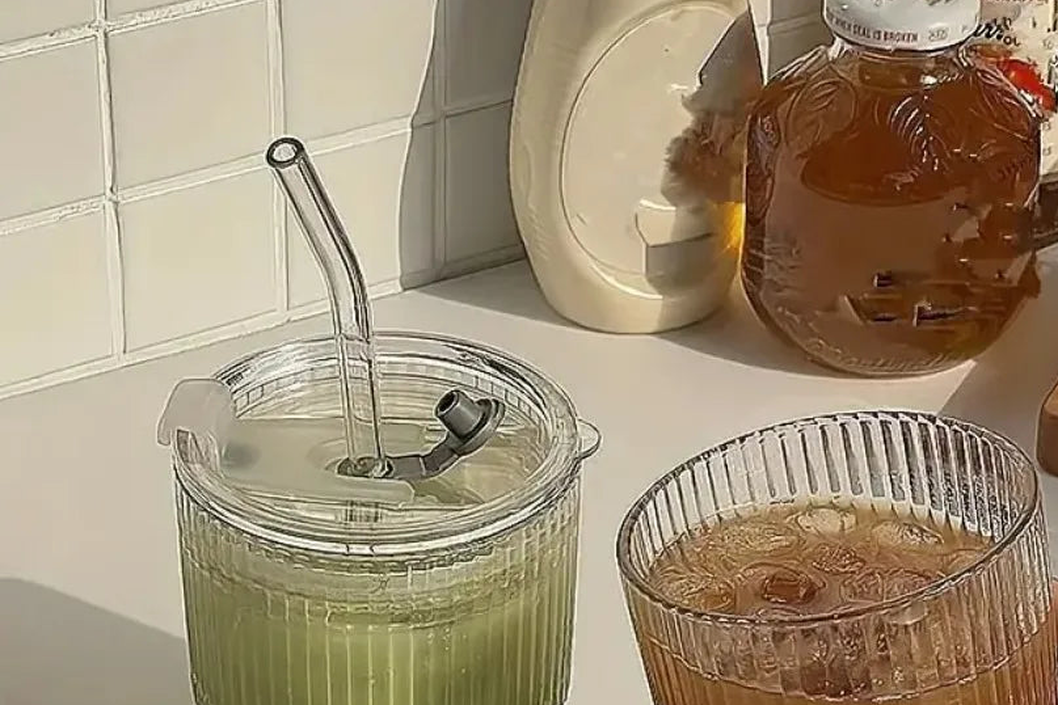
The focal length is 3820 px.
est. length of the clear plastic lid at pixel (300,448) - 9.4 centimetres
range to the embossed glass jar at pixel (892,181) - 110.3 centimetres
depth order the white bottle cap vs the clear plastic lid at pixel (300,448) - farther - the white bottle cap
